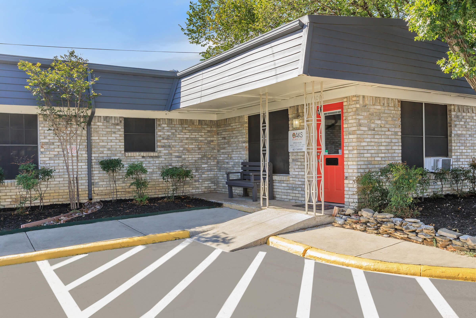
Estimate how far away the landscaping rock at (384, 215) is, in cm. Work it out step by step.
Opposite edges: (376, 215), (393, 215)
Physical span: about 34.2 cm
Span in the image = 393 - 376 = 17 px
Focal length: about 350 px
Depth = focal length * physical span / span in the image = 350 * 34.2 / 17 = 704.1 cm
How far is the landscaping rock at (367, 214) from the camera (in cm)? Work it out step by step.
Opposite edges: (361, 213), (374, 213)
Physical span: about 27.3 cm
Span in the image = 374 - 361 = 13 px
Depth = focal length * physical span / span in the image = 350 * 27.3 / 13 = 735.0 cm
